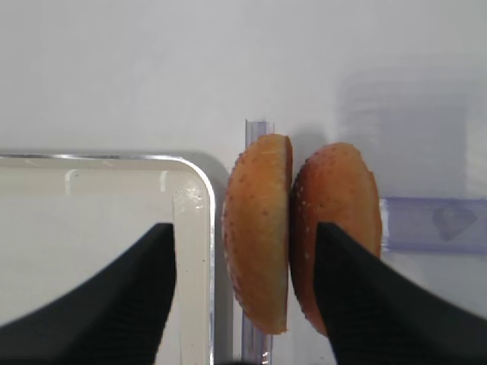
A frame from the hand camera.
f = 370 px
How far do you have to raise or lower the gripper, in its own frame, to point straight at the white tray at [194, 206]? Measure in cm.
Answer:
down 4.8 cm
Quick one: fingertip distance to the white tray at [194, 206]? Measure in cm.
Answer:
13.7 cm
